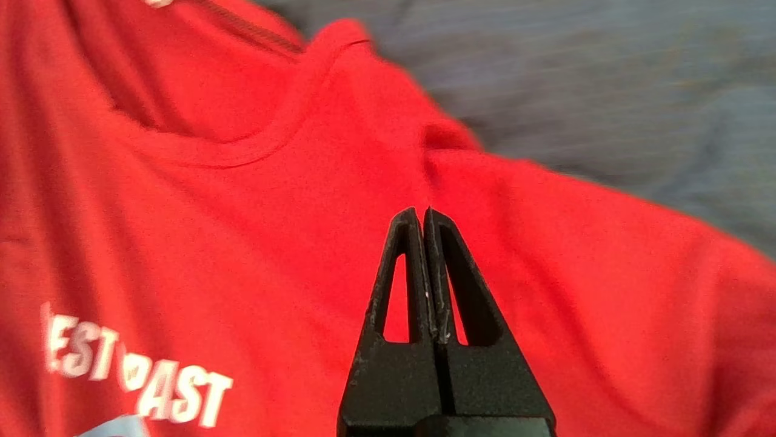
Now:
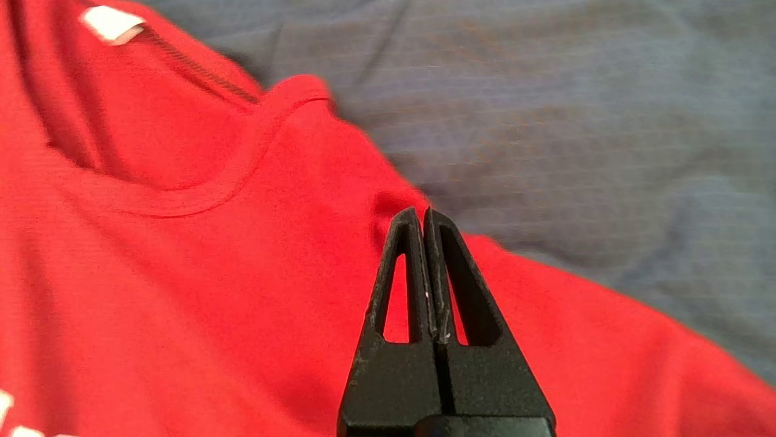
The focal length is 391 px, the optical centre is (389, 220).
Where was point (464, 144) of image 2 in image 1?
[502, 75]
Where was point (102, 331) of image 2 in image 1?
[184, 271]
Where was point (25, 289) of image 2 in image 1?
[112, 240]
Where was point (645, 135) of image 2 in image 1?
[681, 52]
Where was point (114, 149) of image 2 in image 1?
[171, 107]
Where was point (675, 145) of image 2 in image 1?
[712, 59]
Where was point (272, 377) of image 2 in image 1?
[340, 300]
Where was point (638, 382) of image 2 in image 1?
[676, 280]
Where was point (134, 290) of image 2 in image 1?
[207, 234]
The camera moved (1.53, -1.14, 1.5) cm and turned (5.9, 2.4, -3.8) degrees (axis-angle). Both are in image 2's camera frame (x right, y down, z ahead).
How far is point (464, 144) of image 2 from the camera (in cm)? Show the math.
Match in image 1: (502, 75)
Lens distortion: small
Corrected for the turn = (502, 75) rotated by (-5.9, -2.4, 3.8) degrees = (489, 127)
Shift in x = 489 − 464 = 25 px
Pixels from centre = 489 − 389 = 100 px
Depth = (focal length × move right − pixels from centre × move ahead) ÷ shift = (391 × 1.53 − 100 × 1.5) ÷ 25 = (598.23 − 150) ÷ 25 = 448.23 ÷ 25 = 17.9 cm
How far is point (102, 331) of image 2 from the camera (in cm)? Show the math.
Match in image 1: (184, 271)
Lens distortion: small
Corrected for the turn = (184, 271) rotated by (-5.9, -2.4, 3.8) degrees = (154, 299)
Shift in x = 154 − 102 = 52 px
Pixels from centre = 154 − 389 = -235 px
Depth = (focal length × move right − pixels from centre × move ahead) ÷ shift = (391 × 1.53 − (-235) × 1.5) ÷ 52 = (598.23 − (-352.5)) ÷ 52 = 950.73 ÷ 52 = 18.3 cm
